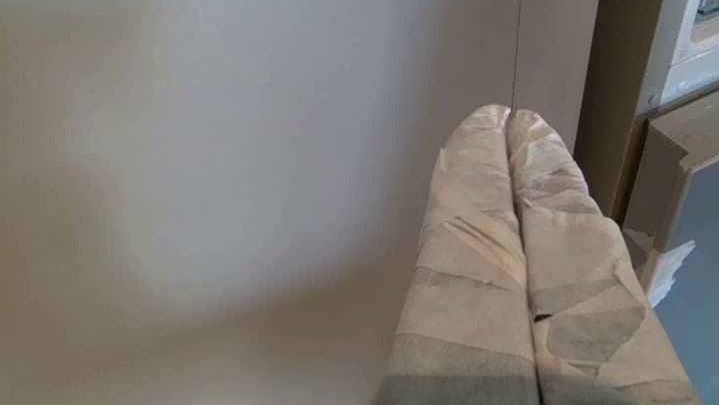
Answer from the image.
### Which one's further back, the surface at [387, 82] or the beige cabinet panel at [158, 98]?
The surface at [387, 82].

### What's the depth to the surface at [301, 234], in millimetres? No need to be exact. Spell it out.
Four hundred thirteen millimetres.

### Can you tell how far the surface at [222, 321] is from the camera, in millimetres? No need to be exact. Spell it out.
Four hundred thirty-one millimetres.

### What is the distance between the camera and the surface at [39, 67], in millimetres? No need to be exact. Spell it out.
Two hundred eighty-one millimetres.

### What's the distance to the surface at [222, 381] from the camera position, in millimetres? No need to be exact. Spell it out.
Four hundred seventy-one millimetres.

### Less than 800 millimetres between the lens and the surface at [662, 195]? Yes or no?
Yes.

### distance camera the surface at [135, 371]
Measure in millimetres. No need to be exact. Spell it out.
Four hundred twenty-two millimetres.

